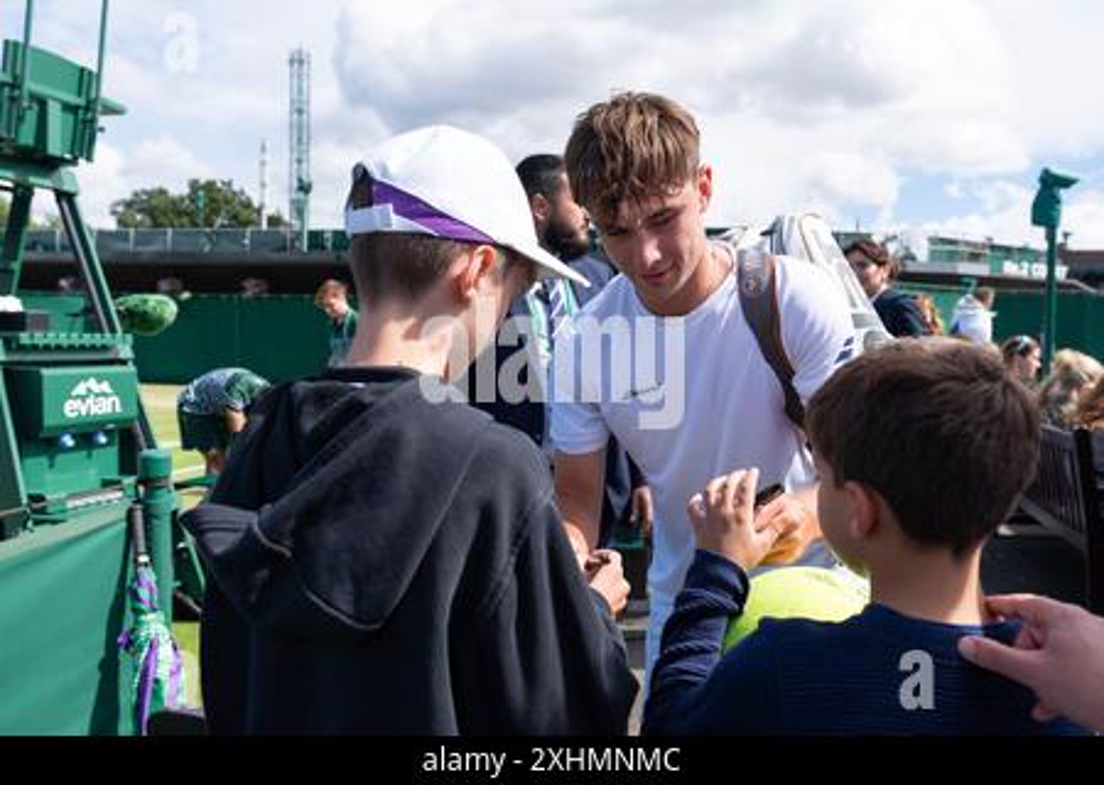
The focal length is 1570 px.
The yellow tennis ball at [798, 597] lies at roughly 1.94 meters from the camera.
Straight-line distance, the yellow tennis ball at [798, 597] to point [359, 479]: 0.65 meters.
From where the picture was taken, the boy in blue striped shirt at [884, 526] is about 1.72 meters away.
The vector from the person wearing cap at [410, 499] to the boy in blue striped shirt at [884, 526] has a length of 0.54 meters.
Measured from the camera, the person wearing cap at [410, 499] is 1.55 meters away.
